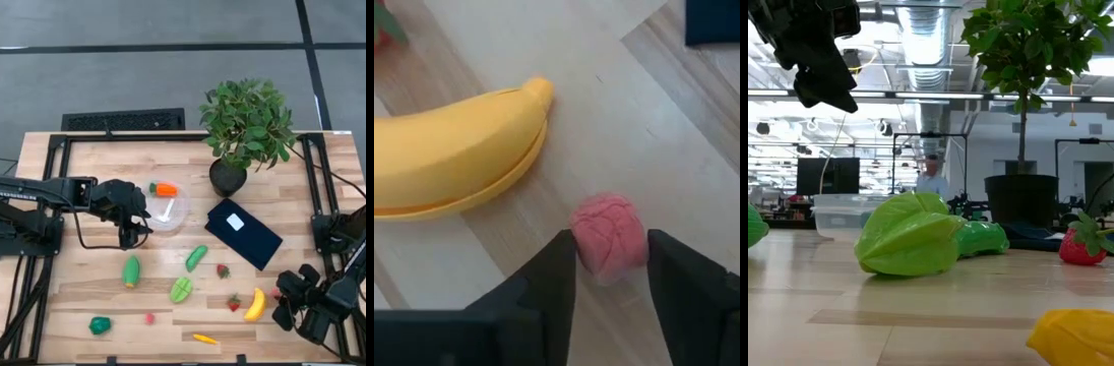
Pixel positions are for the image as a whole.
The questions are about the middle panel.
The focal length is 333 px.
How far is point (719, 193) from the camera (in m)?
0.120
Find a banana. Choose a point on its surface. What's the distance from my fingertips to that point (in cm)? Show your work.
Where the fingertips would meet: pixel (613, 241), depth ≈ 10.9 cm
Banana: pixel (422, 153), depth ≈ 9.8 cm
Forward = object depth − fingertip depth = 9.8 − 10.9 = -1.1 cm
Right of the fingertips ≈ -5.8 cm
Down from the fingertips ≈ -2.8 cm
Straight-line distance = √(forward² + right² + down²) = √((-1.1)² + (-5.8)² + (-2.8)²) = 6.5 cm
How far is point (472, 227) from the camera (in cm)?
12.9
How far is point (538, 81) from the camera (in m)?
0.122
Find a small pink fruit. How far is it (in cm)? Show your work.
Location: (608, 234)
Opposite edges: (590, 196), (625, 272)
Span in the image = √((625 − 590)² + (272 − 196)²) = 84 px
Physical span ≈ 2.7 cm
Depth = focal length × physical span / span in the image = 333 × 2.7 / 84 = 10.7 cm
